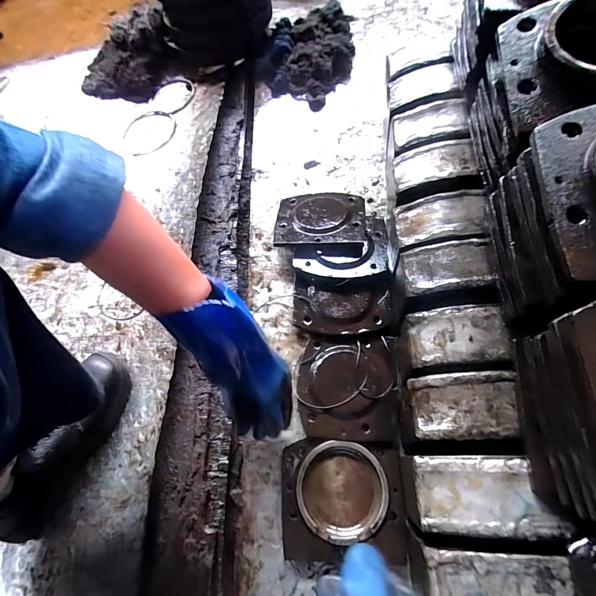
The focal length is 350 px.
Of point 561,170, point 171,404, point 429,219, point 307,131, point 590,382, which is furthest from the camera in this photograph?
point 307,131

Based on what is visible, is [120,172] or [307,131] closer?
[120,172]

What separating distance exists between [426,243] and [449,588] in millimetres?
332

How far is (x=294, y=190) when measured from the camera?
70.3 centimetres

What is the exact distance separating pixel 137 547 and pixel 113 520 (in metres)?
0.054

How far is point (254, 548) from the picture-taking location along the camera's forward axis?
1.457ft

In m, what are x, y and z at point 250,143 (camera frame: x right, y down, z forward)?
(-0.109, -0.357, 0.810)

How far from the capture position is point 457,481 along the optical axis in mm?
314

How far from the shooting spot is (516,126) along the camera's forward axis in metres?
0.334

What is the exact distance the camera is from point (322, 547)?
17.38 inches

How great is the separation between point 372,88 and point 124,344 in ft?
2.616

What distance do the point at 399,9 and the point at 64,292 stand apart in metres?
1.156

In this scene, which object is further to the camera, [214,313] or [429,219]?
[429,219]

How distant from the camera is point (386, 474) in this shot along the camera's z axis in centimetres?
46.6

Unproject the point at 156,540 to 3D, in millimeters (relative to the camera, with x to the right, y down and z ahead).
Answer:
(-181, 312, 450)

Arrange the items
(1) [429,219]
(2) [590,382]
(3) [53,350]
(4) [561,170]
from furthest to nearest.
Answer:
(1) [429,219] > (3) [53,350] > (4) [561,170] > (2) [590,382]

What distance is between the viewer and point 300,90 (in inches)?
34.25

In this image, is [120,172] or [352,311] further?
[352,311]

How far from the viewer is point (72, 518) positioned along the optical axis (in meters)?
0.488

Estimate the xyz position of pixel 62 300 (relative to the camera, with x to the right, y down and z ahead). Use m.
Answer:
(-0.448, 0.005, 0.665)

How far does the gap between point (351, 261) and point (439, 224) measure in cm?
18.1

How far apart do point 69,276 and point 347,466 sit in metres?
0.630

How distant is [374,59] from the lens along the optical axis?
0.891 meters
